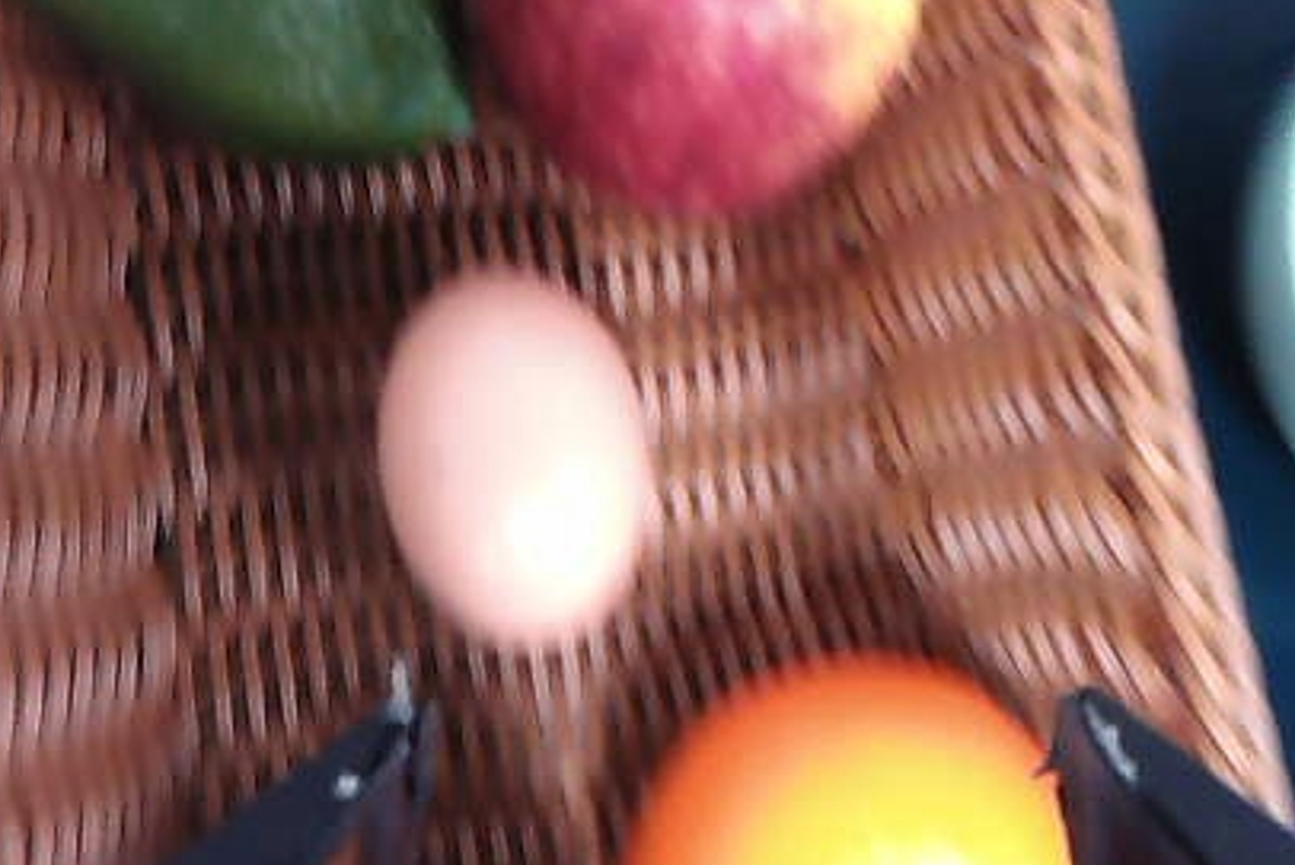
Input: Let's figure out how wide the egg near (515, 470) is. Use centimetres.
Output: About 4.1cm.
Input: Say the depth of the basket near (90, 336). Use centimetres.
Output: About 23.6cm.
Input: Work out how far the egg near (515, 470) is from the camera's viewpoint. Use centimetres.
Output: About 22.2cm.
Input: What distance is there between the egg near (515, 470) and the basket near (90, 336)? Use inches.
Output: About 3.0in.
